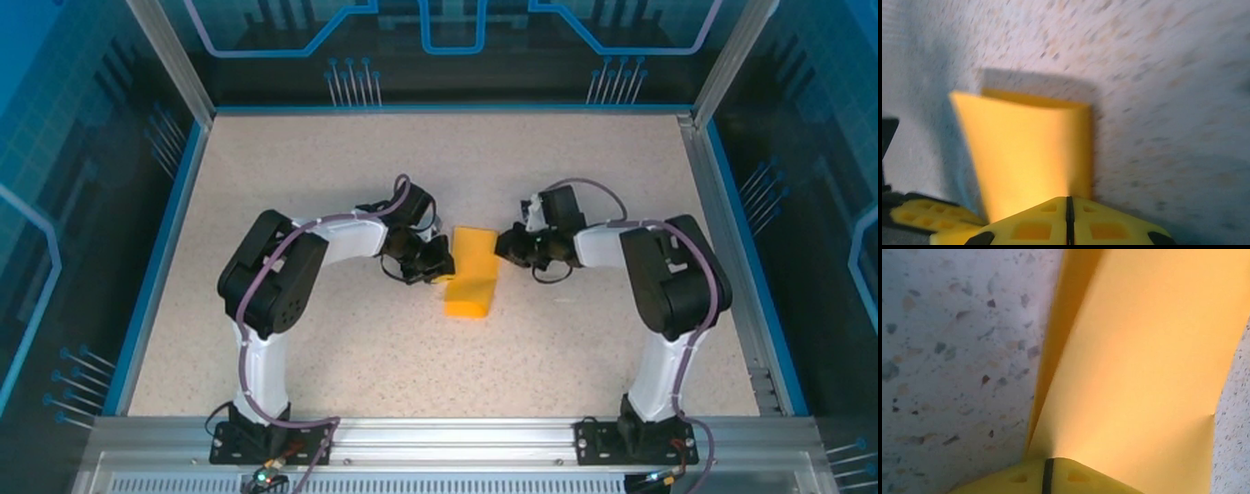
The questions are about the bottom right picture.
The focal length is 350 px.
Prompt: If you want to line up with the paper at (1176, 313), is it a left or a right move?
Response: right

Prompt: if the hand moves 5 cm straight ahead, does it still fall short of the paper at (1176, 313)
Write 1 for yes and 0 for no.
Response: 0

